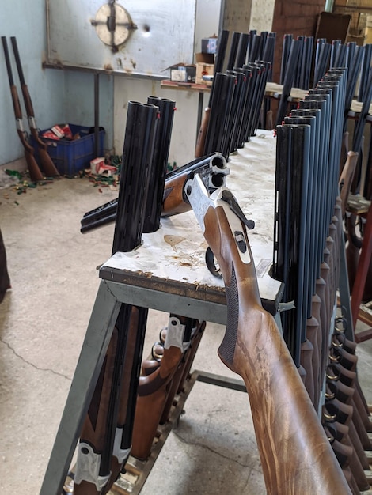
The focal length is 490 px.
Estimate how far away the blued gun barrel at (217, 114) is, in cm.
116.6
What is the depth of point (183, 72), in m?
3.539
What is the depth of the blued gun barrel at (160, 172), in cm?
84.9
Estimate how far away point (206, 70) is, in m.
3.373
